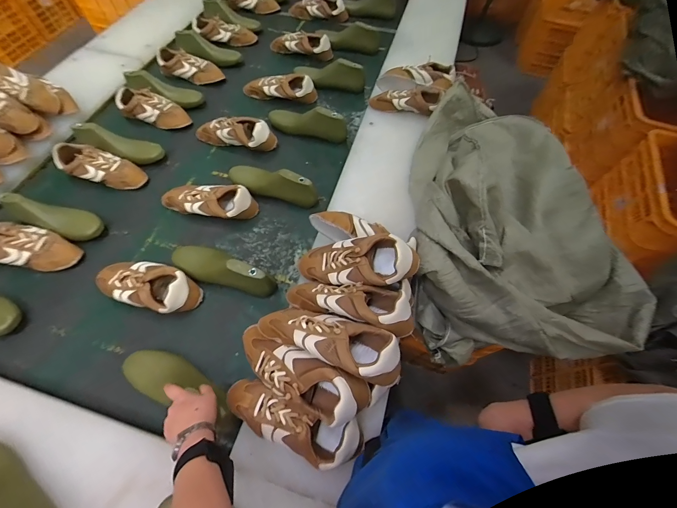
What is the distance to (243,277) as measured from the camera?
0.656 metres

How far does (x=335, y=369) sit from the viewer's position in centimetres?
47.0

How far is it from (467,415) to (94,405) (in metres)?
1.410

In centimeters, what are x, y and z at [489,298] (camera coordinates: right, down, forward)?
(32.2, 9.5, 64.7)

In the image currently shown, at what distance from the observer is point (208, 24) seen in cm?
119.8

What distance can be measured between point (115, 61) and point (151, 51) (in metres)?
0.131

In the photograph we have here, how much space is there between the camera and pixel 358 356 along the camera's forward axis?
529mm

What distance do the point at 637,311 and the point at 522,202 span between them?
0.374 meters

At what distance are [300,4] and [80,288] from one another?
54.74 inches

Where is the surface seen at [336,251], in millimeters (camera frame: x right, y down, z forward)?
(-4, -4, 616)

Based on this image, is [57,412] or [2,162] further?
[2,162]

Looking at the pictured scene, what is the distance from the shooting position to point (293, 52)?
1.178 m

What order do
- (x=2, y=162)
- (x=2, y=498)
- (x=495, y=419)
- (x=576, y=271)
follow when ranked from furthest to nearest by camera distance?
1. (x=2, y=162)
2. (x=576, y=271)
3. (x=2, y=498)
4. (x=495, y=419)

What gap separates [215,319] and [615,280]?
96.4cm

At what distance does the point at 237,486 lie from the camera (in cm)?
50.7

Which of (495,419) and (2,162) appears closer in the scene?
(495,419)

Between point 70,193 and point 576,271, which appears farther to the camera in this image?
point 70,193

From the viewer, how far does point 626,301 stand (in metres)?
0.737

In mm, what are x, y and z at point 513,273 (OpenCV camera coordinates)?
(407, 46, 705)

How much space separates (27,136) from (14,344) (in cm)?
59.9

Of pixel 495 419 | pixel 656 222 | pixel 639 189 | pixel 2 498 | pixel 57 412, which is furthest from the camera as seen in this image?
pixel 639 189

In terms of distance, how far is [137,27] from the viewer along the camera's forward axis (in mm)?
1242

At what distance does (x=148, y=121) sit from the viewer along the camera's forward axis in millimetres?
979
